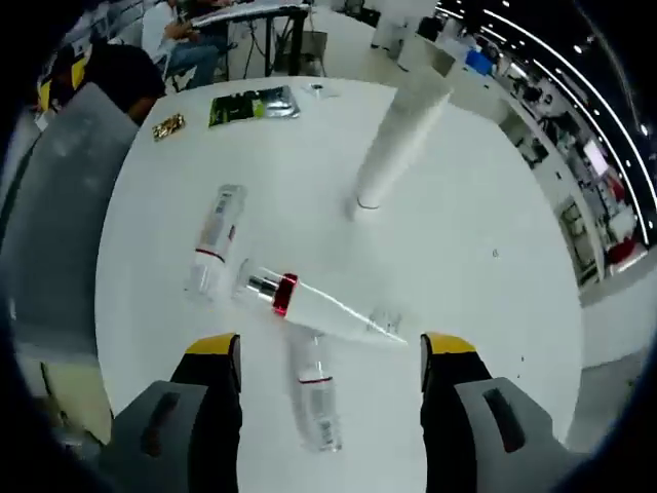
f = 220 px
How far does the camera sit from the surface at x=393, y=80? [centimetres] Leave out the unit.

221.6

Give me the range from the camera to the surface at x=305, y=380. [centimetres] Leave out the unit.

16.8

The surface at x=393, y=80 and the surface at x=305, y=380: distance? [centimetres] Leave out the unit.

318.3

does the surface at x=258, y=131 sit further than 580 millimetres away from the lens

no

